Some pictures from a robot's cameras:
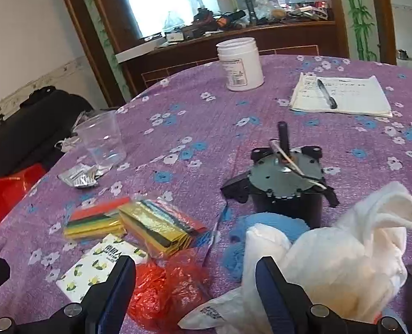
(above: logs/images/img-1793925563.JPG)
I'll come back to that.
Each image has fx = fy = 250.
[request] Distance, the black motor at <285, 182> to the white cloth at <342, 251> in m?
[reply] 0.080 m.
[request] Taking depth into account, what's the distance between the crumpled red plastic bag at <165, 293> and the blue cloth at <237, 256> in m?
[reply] 0.053 m.
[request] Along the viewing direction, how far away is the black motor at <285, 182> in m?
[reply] 0.171 m.
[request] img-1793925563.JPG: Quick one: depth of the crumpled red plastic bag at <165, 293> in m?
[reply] 0.144 m.
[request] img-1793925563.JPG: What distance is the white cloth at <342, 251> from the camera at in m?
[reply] 0.096 m.
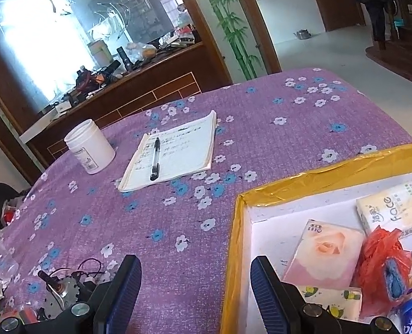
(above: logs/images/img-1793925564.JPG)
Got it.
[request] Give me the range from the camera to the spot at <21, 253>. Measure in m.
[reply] 0.414 m.
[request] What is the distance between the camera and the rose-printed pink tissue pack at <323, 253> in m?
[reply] 0.171 m.
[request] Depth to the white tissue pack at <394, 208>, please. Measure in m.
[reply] 0.173 m.
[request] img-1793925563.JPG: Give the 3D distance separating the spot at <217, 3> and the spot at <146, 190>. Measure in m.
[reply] 1.313 m.
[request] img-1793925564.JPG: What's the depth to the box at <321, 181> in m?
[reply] 0.228 m.
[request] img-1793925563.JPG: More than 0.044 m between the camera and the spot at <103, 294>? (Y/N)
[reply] Y.
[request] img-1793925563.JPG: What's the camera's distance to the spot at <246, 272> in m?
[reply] 0.119 m.
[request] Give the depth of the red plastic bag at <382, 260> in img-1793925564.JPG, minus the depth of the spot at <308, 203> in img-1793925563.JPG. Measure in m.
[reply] -0.039 m.
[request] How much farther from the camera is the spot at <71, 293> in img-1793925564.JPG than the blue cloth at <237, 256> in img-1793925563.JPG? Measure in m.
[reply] 0.045 m.
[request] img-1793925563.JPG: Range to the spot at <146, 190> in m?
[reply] 0.295 m.
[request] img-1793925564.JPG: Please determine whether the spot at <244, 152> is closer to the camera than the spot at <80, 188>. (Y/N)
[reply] Y.
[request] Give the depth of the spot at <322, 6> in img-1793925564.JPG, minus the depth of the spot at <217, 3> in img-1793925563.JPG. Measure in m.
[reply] 2.267 m.
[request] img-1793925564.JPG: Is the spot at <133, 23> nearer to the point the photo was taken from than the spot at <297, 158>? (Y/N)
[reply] N.
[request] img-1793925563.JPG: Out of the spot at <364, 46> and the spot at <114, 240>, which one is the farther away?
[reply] The spot at <364, 46>.
